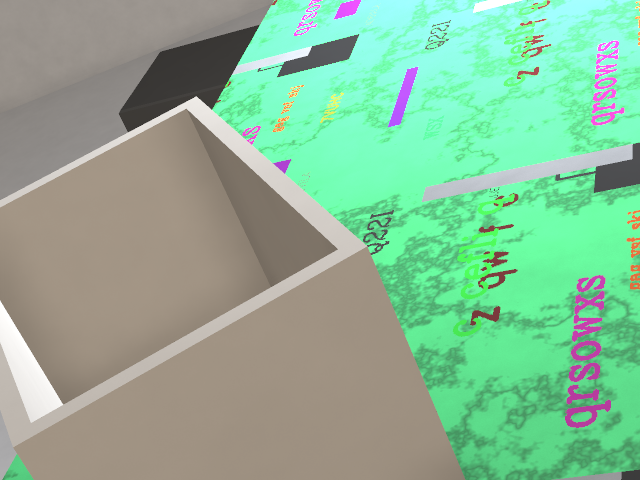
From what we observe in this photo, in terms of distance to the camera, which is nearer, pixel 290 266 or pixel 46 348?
pixel 290 266

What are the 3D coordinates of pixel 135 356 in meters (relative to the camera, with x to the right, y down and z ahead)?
(-0.136, 0.086, 0.956)

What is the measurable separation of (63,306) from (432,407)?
32.6 cm

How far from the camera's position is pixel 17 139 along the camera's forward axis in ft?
13.161

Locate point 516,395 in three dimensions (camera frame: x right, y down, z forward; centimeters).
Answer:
(12.0, 9.5, 78.7)

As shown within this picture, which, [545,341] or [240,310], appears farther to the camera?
[545,341]

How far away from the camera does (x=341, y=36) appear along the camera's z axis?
138.2 cm

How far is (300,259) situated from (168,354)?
0.168m

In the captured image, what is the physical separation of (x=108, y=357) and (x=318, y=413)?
0.308m

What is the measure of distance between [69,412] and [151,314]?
1.052 feet

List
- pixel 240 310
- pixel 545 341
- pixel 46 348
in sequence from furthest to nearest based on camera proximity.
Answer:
pixel 46 348
pixel 545 341
pixel 240 310

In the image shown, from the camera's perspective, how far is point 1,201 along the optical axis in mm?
885

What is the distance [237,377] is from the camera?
2.150 ft

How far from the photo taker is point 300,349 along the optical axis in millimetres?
663

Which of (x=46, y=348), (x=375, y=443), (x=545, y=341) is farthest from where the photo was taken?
(x=46, y=348)

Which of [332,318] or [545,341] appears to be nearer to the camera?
[332,318]

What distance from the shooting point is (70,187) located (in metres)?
0.891

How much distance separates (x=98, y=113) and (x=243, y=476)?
3.362 m

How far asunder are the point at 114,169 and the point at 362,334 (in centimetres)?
29.5

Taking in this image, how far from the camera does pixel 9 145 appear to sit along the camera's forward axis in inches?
157.21

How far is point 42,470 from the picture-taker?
63.2cm

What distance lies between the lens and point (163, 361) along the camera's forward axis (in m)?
0.637

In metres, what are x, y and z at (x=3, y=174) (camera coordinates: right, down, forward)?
(-0.932, -0.193, 3.807)
